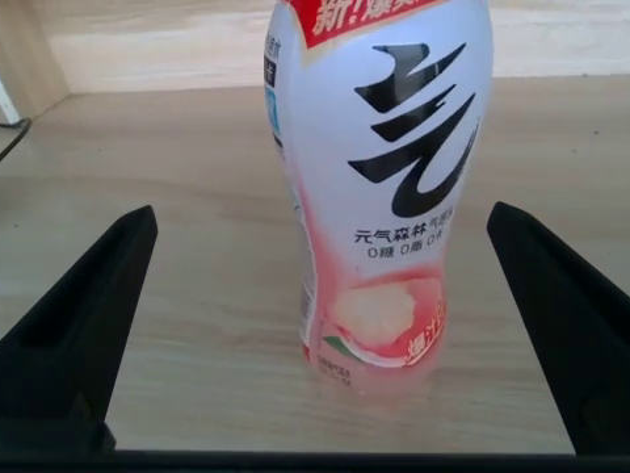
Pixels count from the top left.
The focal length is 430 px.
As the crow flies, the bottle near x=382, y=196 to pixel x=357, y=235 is 1.5 cm.
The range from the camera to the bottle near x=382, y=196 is 10.8 cm.
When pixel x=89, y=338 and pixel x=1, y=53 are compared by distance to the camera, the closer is pixel x=89, y=338.
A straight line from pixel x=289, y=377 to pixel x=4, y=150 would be 43.4 cm long.
